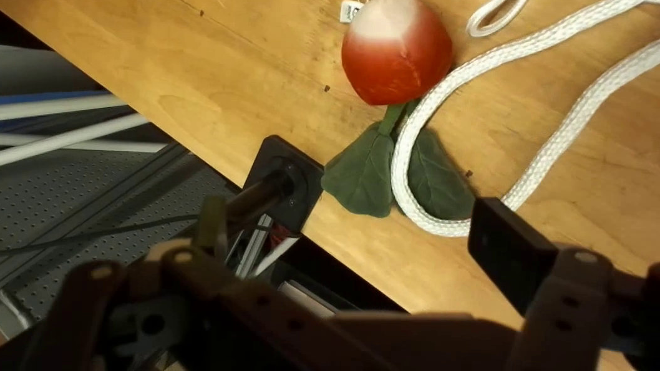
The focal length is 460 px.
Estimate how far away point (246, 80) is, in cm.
45.9
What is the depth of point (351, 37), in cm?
32.6
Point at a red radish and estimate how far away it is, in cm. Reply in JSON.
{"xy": [398, 44], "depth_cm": 30.1}
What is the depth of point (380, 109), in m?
0.397
